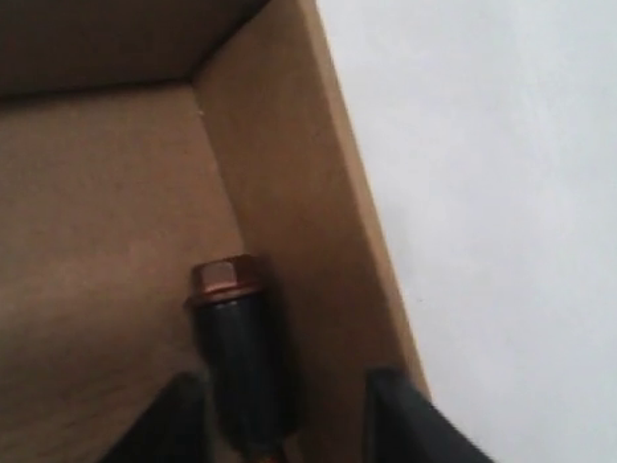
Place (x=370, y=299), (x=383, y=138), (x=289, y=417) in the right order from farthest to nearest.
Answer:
1. (x=383, y=138)
2. (x=289, y=417)
3. (x=370, y=299)

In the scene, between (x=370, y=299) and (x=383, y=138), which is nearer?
(x=370, y=299)

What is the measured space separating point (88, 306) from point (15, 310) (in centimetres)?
1.6

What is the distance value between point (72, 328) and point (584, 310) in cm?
17.4

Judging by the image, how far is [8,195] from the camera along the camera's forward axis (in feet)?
0.47

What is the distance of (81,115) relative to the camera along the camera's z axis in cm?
15.5

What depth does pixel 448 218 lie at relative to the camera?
20.9 centimetres

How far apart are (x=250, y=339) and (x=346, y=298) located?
0.03 m

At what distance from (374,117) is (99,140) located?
0.275 feet

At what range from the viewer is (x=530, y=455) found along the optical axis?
8.31 inches

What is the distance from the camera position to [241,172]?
161 millimetres

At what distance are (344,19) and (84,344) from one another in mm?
122

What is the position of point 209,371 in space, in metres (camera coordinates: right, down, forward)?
(-0.023, 0.033, 0.154)

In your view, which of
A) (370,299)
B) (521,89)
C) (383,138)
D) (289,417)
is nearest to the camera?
(370,299)

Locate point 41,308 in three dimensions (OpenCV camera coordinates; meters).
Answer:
(-0.060, 0.017, 0.144)

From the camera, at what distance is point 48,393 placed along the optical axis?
14.1 centimetres

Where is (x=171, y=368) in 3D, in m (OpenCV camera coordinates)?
(-0.033, 0.033, 0.157)

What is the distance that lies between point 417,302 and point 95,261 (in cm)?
9.6

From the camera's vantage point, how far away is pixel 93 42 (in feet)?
0.43

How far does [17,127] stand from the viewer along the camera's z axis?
14.7 centimetres

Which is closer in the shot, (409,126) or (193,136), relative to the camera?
(193,136)

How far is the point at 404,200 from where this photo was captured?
20.2 centimetres
